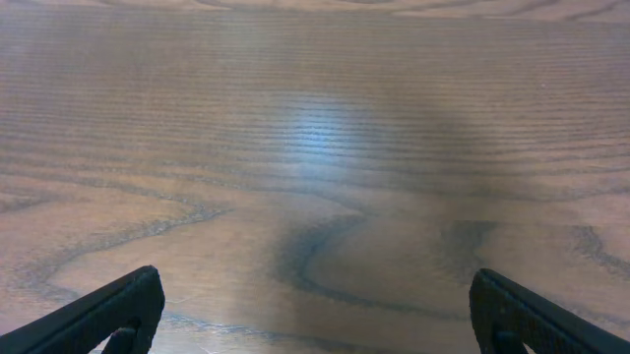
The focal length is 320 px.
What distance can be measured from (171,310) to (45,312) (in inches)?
2.60

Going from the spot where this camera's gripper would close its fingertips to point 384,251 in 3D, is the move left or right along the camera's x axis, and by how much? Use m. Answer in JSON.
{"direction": "right", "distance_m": 0.041}

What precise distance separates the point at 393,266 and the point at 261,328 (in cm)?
7.7

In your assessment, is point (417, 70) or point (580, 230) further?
point (417, 70)

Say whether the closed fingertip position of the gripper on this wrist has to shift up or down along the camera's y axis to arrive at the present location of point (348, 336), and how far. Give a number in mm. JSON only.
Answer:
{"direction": "down", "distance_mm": 46}

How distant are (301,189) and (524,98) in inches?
6.77

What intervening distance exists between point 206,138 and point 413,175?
13.7 centimetres

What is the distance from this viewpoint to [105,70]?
0.788 ft

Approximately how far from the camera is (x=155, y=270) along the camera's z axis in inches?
3.59

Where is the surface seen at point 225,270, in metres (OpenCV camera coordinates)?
(-0.047, 0.052, 0.175)

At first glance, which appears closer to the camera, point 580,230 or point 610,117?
point 580,230

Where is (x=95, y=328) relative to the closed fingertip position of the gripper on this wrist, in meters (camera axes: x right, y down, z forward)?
(-0.046, -0.002, -0.028)

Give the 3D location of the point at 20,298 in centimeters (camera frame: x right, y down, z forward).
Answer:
(-15.5, 6.6, 16.9)

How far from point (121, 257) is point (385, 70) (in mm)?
213

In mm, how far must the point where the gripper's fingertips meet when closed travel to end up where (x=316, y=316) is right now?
79

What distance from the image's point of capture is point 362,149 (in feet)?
0.68

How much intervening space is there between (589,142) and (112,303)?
0.891 ft

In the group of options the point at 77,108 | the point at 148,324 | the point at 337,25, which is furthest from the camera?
the point at 337,25

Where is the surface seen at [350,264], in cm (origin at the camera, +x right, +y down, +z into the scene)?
(2.1, 4.9, 17.6)

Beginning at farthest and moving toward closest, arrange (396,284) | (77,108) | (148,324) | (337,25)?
(337,25), (77,108), (396,284), (148,324)

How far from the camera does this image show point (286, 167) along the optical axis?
202mm

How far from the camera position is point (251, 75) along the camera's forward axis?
236 millimetres

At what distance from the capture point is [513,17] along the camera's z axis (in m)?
0.26

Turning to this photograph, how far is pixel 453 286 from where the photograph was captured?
17.0cm

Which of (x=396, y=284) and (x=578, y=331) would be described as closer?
(x=578, y=331)

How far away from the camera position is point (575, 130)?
8.41 inches

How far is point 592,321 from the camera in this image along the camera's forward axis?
0.16 m
